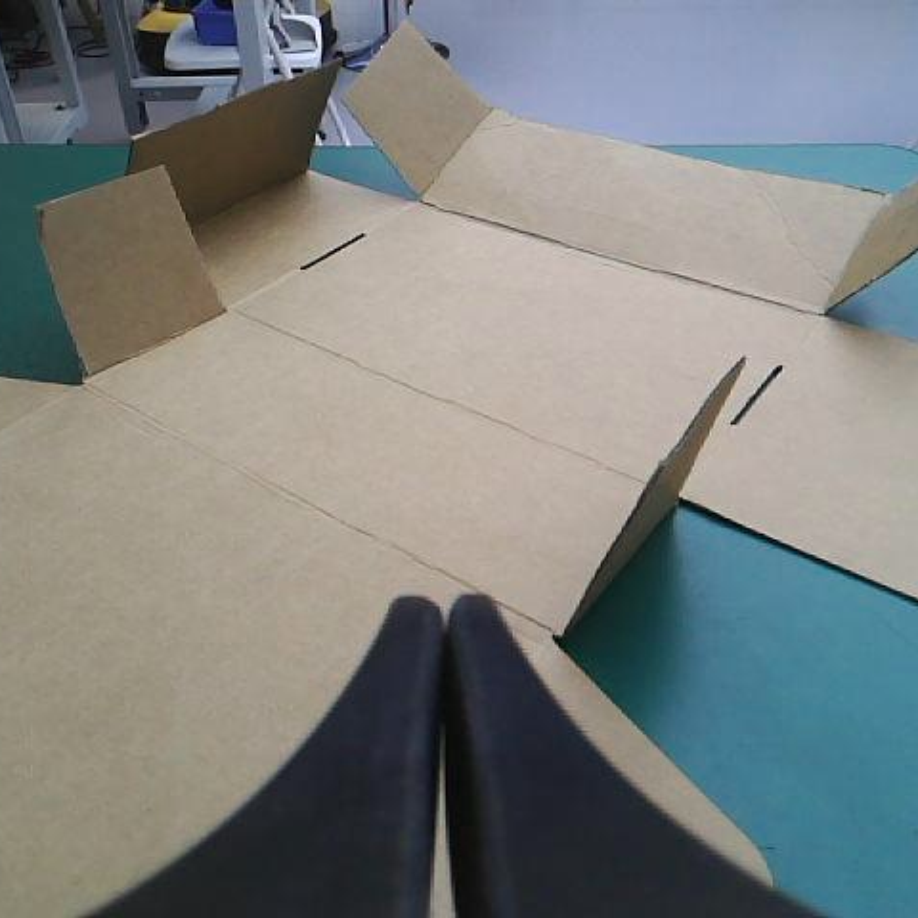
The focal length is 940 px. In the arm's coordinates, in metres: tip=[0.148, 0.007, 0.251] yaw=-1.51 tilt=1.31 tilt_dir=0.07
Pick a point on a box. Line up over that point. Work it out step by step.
Box: at (486, 364)
Going straight down, the gripper lands: below the image
Gap right in the image ~ 0.026 m
Gap up in the image ~ 0.331 m
Image right, in the arm's axes = (cos(yaw), sin(yaw)) = (cos(-1.51), sin(-1.51)) = (0.061, -0.998)
Image up, in the arm's axes = (-sin(yaw), cos(yaw)) = (0.998, 0.061)
Move = gap right * image right + gap up * image up = 0.026 * (0.061, -0.998) + 0.331 * (0.998, 0.061) = (0.332, -0.006) m
Goal = tip + move = (0.148, 0.007) + (0.332, -0.006) = (0.480, 0.001) m
Distance to move = sqrt(0.332**2 + (-0.006)**2) = 0.332 m
Lined up already (within 0.02 m)? 0.332 >= 0.02, so no
